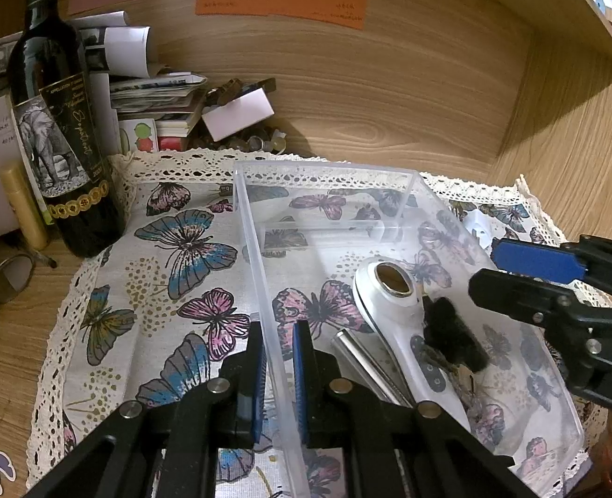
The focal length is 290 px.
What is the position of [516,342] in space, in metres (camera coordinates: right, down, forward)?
(0.199, 0.083, 0.205)

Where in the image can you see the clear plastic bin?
(393, 218)

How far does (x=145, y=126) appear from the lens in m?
0.22

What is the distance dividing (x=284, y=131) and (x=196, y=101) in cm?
14.5

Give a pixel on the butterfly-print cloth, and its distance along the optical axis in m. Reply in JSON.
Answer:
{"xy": [169, 283], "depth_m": 0.196}

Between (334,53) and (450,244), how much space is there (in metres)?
0.27

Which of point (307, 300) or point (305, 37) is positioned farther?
point (305, 37)

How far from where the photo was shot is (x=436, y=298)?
8.65 inches

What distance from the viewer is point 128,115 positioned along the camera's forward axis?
0.668 feet

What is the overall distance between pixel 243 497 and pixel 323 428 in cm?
9.5

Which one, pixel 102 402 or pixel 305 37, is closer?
pixel 102 402

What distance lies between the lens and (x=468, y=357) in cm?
16.8

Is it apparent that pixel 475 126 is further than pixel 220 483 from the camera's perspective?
Yes

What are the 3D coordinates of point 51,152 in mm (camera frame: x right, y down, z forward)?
(-182, -73, 138)

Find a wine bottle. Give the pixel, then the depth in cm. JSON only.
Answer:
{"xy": [61, 143], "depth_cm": 14.1}

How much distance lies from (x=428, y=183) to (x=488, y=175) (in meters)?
0.22

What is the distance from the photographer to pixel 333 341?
0.591 feet

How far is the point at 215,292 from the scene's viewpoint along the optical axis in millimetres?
198

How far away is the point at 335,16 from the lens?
265mm

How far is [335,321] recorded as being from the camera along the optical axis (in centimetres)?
19.7

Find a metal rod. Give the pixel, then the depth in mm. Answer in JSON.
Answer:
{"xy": [367, 367], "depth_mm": 160}
